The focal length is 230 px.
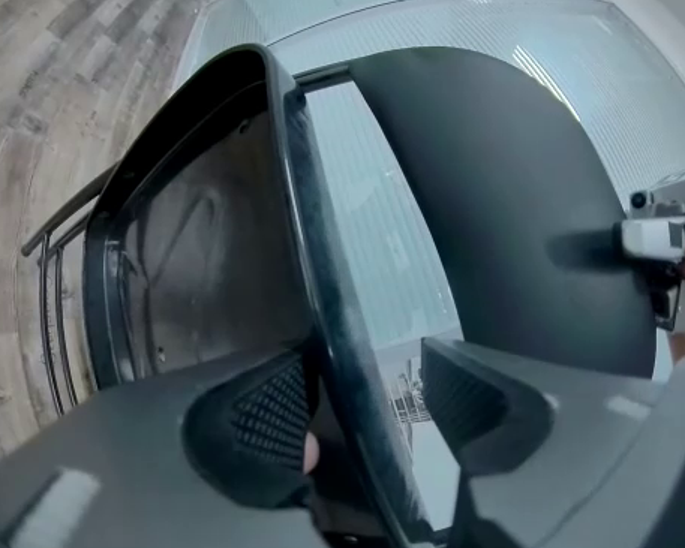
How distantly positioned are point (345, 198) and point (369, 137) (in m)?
0.161

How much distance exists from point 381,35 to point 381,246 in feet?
2.092

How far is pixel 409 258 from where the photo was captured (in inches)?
17.69

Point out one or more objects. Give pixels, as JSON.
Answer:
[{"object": "thin black frame tube", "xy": [60, 319]}]

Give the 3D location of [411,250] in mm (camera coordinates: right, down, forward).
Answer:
(141, -46, 447)

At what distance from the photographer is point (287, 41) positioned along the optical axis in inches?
21.21

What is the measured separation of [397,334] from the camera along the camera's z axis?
0.476 metres

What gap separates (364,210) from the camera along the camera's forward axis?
1.562ft

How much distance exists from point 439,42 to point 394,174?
438 mm

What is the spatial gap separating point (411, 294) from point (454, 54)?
406mm

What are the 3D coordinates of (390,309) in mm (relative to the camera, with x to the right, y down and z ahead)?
(99, 76, 471)

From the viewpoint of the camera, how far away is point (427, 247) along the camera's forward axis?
43.9 cm

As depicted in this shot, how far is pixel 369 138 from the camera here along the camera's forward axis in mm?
465

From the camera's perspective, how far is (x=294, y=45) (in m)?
0.529

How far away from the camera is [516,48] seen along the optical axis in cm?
31.8
